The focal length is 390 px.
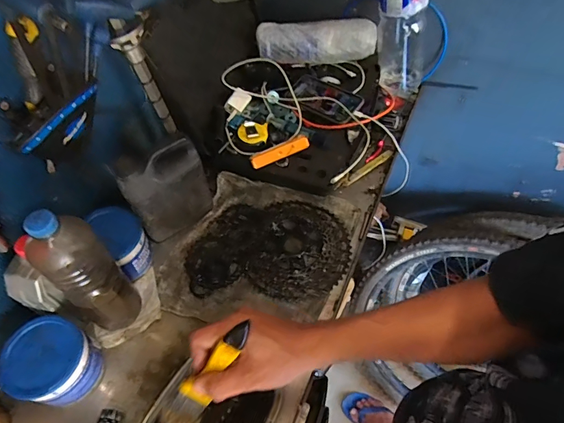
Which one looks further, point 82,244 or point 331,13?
point 331,13

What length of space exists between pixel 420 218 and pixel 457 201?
0.152 meters

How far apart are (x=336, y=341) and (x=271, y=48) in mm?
644

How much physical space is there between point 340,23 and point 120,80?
1.508 ft

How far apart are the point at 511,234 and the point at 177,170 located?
83.3 cm

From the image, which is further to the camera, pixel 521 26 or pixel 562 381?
pixel 521 26

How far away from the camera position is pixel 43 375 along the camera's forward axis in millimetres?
490

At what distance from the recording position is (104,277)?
0.510 m

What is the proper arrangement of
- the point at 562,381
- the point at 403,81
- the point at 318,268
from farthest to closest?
the point at 403,81 → the point at 318,268 → the point at 562,381

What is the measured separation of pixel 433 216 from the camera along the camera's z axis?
1.216 meters

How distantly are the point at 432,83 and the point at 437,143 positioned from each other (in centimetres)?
19.0

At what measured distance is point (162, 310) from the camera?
2.043ft

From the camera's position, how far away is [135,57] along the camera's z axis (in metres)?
0.551

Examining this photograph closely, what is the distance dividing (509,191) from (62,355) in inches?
41.34

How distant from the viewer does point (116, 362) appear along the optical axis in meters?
0.589

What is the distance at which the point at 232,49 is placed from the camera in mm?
787

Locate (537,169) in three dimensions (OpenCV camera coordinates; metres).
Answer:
(0.611, -0.100, 0.924)

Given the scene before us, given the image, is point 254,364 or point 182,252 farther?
point 182,252

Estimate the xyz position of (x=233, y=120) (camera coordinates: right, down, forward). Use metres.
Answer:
(-0.097, -0.183, 0.777)

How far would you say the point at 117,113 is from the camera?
611mm

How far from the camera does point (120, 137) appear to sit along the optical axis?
2.084 feet

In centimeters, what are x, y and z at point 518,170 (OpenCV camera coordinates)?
(58.4, -10.0, 95.1)

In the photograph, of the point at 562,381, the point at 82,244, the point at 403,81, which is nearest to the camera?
the point at 562,381
